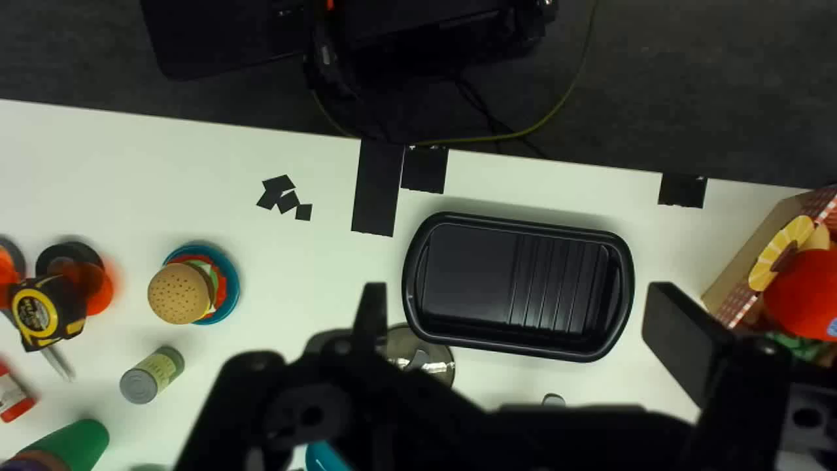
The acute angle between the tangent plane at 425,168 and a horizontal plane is 2°.
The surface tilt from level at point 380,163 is 1°.
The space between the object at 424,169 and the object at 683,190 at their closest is 239 millimetres.
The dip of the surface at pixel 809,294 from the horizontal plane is 64°.
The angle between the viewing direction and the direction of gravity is 11°.
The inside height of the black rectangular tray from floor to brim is 25 millimetres.
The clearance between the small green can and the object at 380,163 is 268 millimetres.
